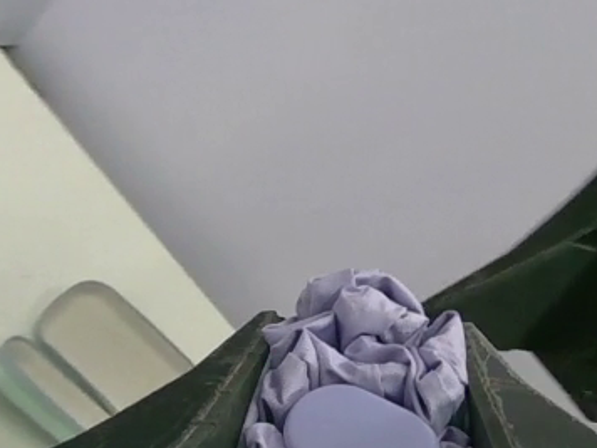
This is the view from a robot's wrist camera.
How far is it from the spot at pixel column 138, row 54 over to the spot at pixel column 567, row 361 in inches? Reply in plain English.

It comes to 26.4 in.

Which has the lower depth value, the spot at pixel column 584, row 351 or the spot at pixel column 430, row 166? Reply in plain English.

It looks like the spot at pixel column 584, row 351 is nearer.

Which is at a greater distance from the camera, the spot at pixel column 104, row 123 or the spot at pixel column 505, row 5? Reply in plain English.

The spot at pixel column 104, row 123 is the farther one.

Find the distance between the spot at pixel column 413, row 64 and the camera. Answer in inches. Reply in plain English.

That's 28.5 in.

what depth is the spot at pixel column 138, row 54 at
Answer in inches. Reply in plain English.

Looks like 32.5 in.

